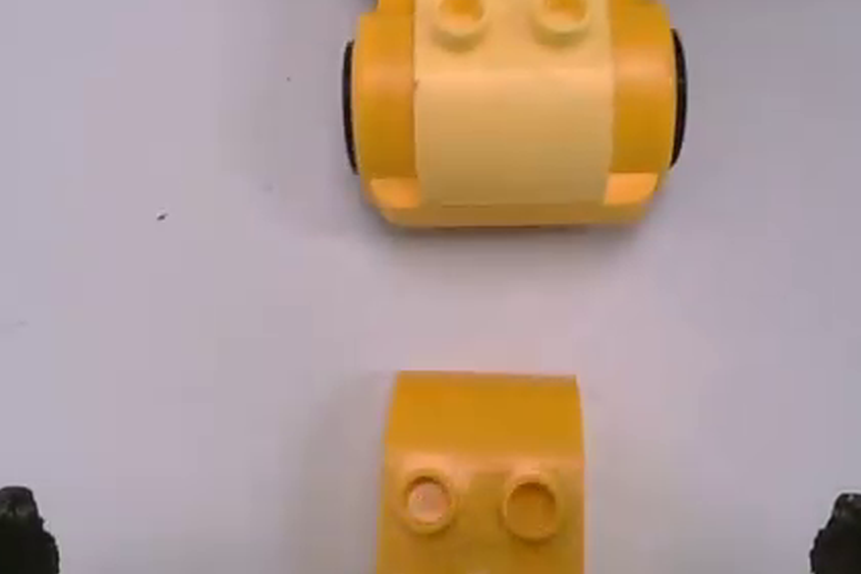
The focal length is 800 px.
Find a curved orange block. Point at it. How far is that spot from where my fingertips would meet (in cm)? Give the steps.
Where the fingertips would meet: at (430, 536), depth ≈ 9.5 cm
Curved orange block: at (481, 548), depth ≈ 11.7 cm
Forward = object depth - fingertip depth = 11.7 - 9.5 = 2.2 cm
Right of the fingertips ≈ 0.8 cm
Down from the fingertips ≈ 1.0 cm
Straight-line distance = sqrt(forward^2 + right^2 + down^2) = sqrt(2.2^2 + 0.8^2 + 1.0^2) = 2.5 cm
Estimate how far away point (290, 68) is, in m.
0.176
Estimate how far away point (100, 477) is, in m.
0.149
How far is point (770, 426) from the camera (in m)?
0.142
